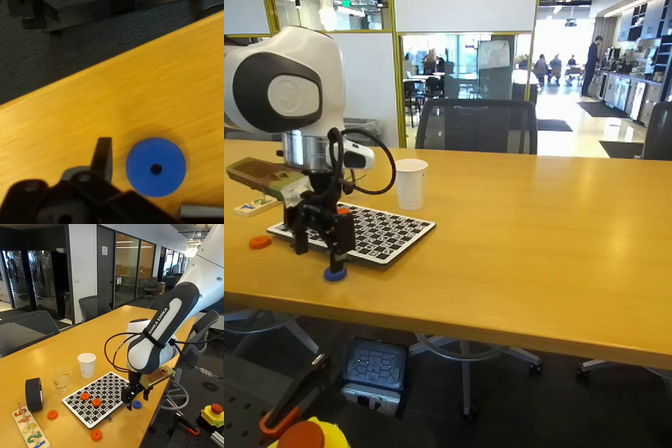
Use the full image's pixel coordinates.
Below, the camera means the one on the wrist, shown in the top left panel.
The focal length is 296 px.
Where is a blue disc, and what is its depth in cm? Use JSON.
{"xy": [141, 166], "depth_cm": 17.5}
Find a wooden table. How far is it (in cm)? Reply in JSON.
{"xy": [219, 81], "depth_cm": 18.5}
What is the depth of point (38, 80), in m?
1.174
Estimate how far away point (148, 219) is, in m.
0.085
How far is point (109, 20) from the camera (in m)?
1.138
